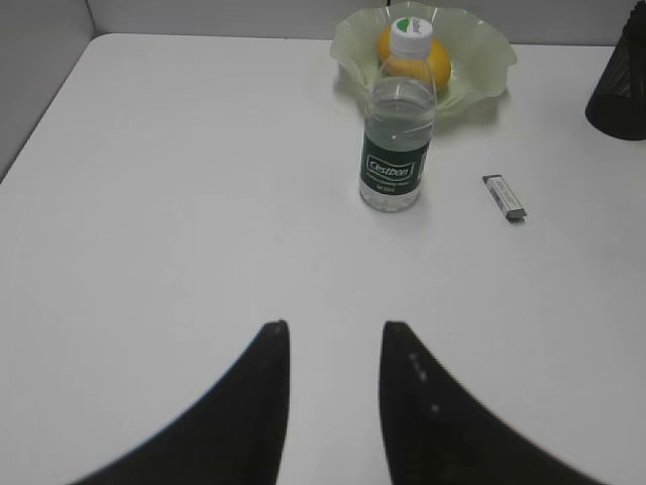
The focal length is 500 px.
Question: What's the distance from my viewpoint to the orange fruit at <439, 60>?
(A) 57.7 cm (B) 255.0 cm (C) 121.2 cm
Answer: A

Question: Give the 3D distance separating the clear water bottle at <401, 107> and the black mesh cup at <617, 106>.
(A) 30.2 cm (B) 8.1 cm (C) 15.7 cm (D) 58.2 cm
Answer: A

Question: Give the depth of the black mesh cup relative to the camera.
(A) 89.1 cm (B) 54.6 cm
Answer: B

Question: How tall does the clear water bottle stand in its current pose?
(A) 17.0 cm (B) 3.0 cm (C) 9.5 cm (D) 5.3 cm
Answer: A

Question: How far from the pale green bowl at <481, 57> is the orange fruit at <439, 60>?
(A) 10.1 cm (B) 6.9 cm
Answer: B

